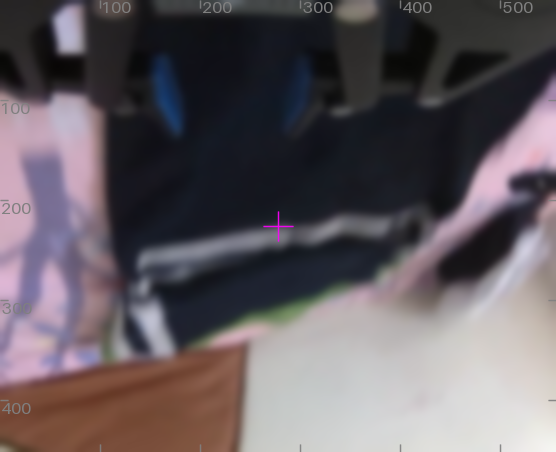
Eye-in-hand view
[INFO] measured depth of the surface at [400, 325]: 67.5 centimeters
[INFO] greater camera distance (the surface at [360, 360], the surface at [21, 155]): the surface at [360, 360]
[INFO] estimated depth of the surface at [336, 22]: 6.1 centimeters
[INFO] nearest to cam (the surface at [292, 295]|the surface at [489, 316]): the surface at [292, 295]
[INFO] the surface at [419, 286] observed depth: 72.9 centimeters
